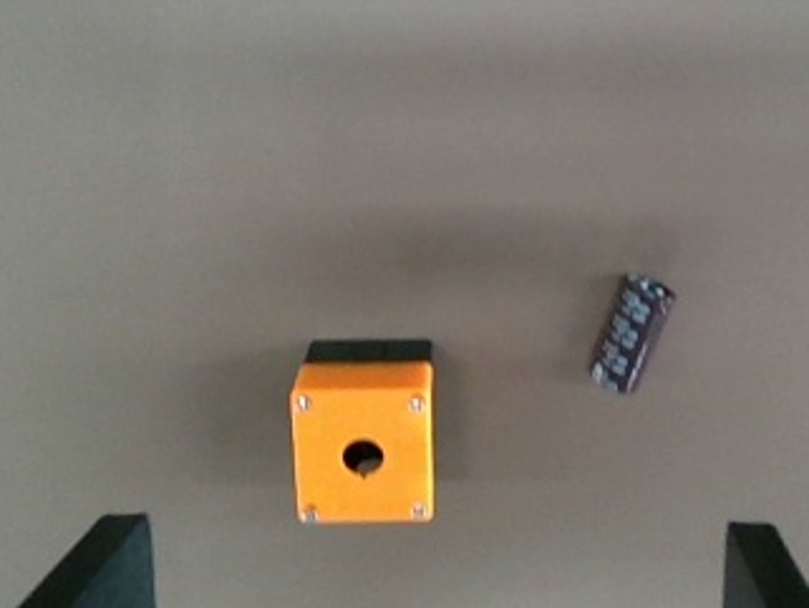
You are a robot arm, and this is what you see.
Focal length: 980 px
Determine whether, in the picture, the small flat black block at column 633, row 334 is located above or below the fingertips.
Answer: In the picture, the small flat black block at column 633, row 334 is above the fingertips.
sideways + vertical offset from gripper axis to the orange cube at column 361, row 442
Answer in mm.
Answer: To center the orange cube at column 361, row 442 on the tool axis, the gripper moves 67 millimeters left and 117 millimeters down.
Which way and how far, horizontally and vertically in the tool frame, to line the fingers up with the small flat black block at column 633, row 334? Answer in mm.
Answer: To center the small flat black block at column 633, row 334 on the tool axis, the gripper moves 81 millimeters right and 63 millimeters down.
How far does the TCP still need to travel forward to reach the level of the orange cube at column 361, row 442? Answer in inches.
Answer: The fingertips would come level with the orange cube at column 361, row 442 after a forward move of 13.8 inches.
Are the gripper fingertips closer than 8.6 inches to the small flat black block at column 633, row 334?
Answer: No
